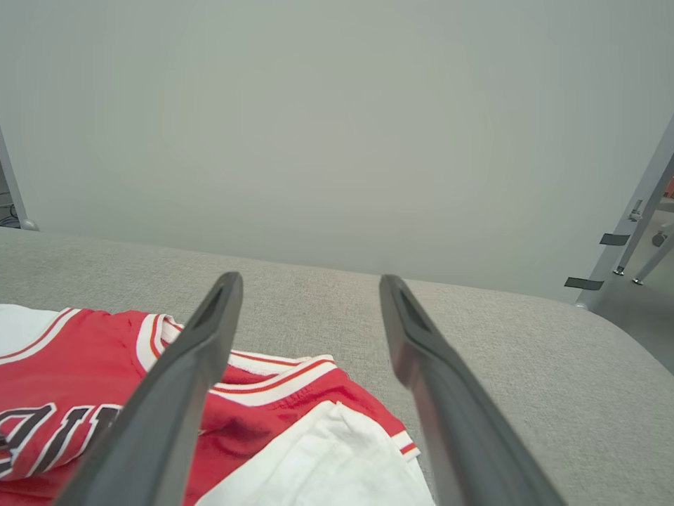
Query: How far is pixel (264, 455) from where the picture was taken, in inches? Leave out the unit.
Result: 7.0
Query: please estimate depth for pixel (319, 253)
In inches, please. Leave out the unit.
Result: 27.0
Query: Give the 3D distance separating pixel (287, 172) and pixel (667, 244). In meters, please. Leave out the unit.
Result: 1.655
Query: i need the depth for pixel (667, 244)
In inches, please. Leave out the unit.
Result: 58.0
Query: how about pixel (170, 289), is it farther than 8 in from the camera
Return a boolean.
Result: true
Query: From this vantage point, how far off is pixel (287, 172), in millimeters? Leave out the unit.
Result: 612
